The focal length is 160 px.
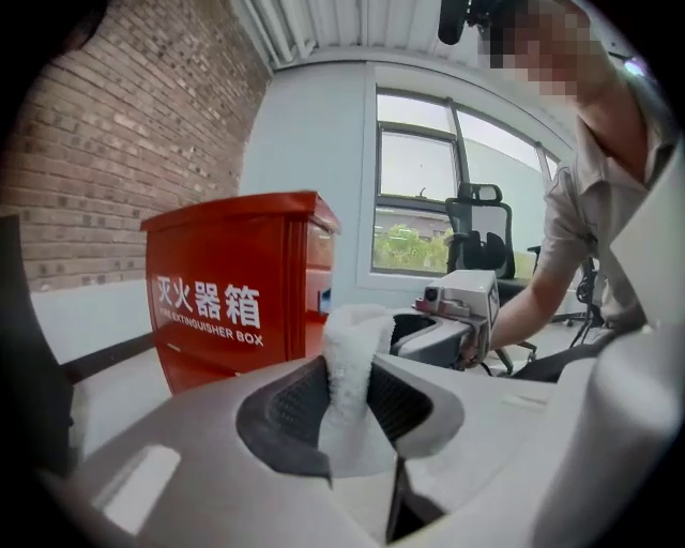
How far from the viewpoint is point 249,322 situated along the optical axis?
163 millimetres

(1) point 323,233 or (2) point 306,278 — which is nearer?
(2) point 306,278

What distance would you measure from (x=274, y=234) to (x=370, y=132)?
1.450m

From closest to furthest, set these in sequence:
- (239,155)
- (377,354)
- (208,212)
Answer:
(377,354) → (208,212) → (239,155)

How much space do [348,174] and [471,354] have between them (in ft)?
4.147

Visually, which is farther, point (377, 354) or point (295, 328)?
point (295, 328)

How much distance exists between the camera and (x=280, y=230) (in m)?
0.149

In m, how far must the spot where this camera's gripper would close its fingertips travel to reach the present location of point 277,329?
0.094

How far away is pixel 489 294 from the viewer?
0.143m

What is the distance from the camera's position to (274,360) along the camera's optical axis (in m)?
0.166

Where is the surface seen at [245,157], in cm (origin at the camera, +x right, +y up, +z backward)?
(-89.1, 106.7, -113.5)

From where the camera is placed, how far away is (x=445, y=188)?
1.325 metres

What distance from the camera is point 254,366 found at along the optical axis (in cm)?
17.0

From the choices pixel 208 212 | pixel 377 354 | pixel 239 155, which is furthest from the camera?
pixel 239 155

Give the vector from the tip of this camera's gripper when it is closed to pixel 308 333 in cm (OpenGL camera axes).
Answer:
(-4.8, -1.2, -6.4)

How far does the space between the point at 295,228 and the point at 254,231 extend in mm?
46

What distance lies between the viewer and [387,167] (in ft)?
4.399

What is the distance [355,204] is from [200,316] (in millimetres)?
1120

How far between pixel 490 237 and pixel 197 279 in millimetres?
1374

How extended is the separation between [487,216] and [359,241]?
953mm

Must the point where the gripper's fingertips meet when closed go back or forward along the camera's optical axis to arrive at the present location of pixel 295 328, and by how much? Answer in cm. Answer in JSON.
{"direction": "forward", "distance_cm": 5.2}

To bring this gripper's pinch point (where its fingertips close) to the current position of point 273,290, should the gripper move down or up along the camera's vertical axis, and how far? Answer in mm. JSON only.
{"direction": "up", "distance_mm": 38}

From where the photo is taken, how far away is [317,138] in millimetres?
1071

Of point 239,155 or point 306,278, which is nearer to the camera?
point 306,278

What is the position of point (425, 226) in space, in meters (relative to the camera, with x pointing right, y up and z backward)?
(0.777, 0.472, -1.417)

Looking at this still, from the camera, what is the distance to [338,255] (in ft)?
3.732

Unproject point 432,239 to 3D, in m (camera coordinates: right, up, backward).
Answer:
(0.853, 0.350, -1.423)
